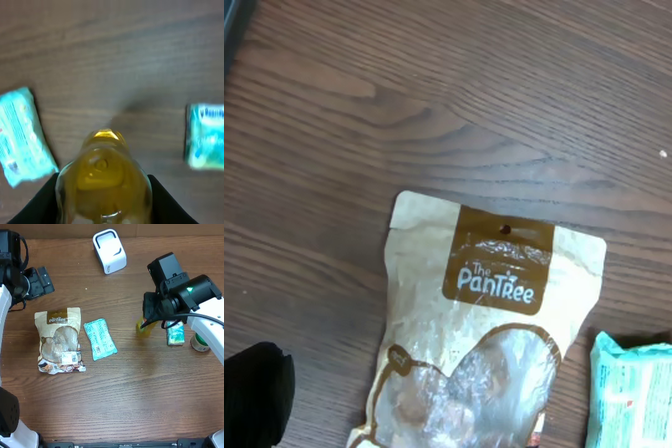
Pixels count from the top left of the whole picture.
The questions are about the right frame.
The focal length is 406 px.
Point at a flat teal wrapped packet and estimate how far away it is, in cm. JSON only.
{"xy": [638, 386], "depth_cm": 29.0}
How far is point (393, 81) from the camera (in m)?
0.282
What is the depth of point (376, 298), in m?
0.290
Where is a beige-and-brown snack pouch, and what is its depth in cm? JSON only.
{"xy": [487, 325], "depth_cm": 26.8}
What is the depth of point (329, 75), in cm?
27.7
